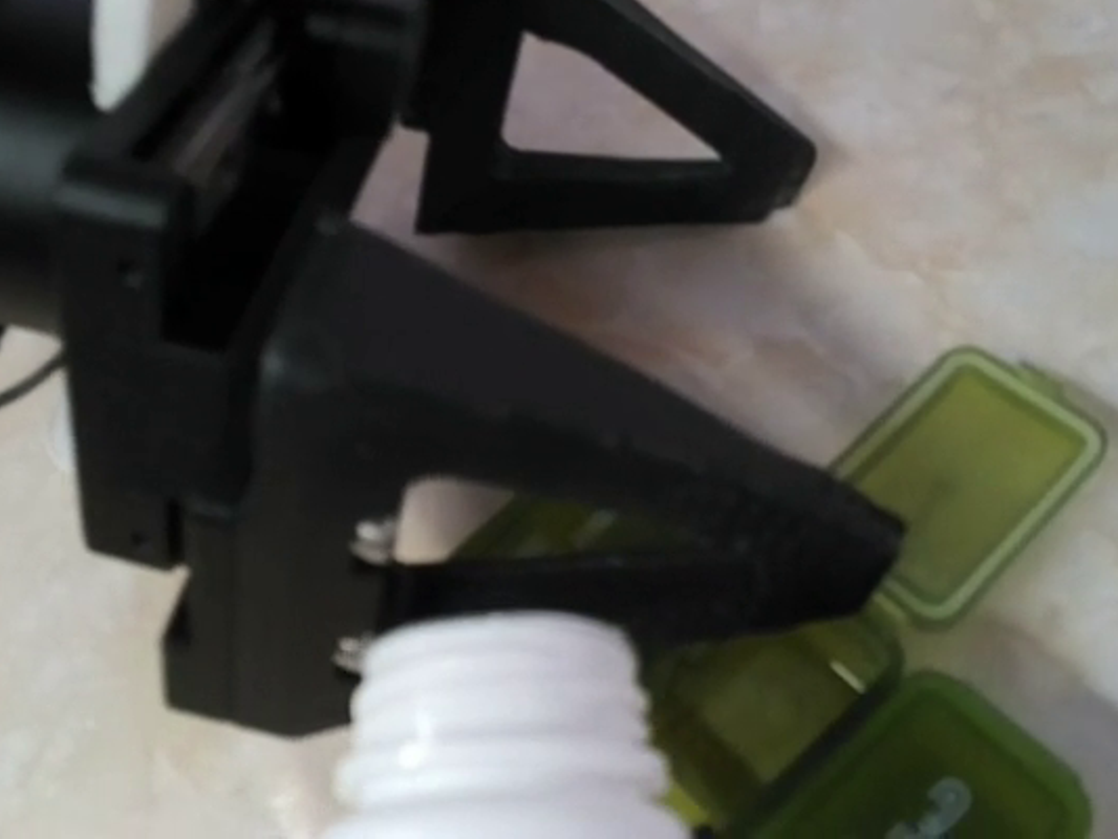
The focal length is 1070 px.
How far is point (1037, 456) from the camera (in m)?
0.139
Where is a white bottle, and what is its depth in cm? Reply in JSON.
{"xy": [500, 724], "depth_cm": 8.1}
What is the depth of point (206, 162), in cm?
11.8
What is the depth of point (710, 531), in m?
0.115
